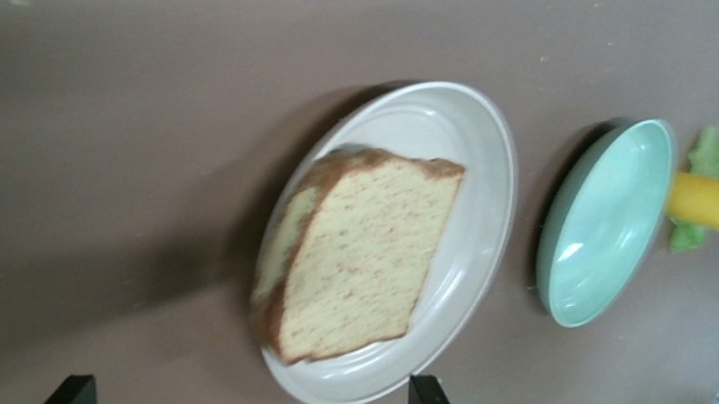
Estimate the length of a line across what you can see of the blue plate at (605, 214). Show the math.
Real span ≈ 19.6 cm
Edge pixels: (554, 317), (653, 120)
Span in the image = √((653 − 554)² + (317 − 120)²) = 220 px
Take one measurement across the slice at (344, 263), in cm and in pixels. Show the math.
Real span ≈ 11.2 cm
Edge pixels: (310, 359), (385, 151)
Span in the image = √((385 − 310)² + (359 − 151)²) = 221 px
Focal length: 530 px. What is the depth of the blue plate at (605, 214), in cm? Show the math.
Distance = focal length × real span / span in the image = 530 × 19.6 / 220 = 47.2 cm
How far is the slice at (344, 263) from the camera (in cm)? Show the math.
Distance = focal length × real span / span in the image = 530 × 11.2 / 221 = 26.9 cm
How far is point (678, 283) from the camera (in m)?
0.77
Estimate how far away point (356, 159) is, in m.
0.24
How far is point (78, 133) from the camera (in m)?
0.20
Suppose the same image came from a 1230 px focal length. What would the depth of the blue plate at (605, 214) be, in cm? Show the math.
Distance = focal length × real span / span in the image = 1230 × 19.6 / 220 = 109.6 cm
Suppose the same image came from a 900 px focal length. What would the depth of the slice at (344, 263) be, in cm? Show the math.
Distance = focal length × real span / span in the image = 900 × 11.2 / 221 = 45.6 cm
